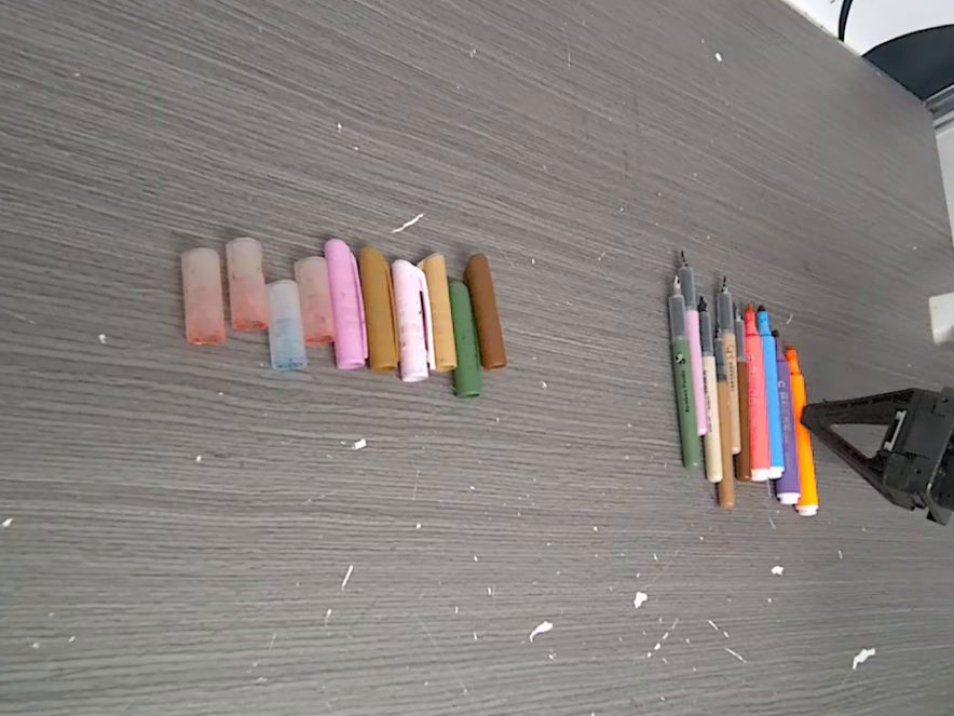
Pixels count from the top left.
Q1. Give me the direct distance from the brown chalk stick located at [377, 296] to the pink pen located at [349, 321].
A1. 0.8 in

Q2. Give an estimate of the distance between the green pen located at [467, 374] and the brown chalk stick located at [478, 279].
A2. 2.0 in

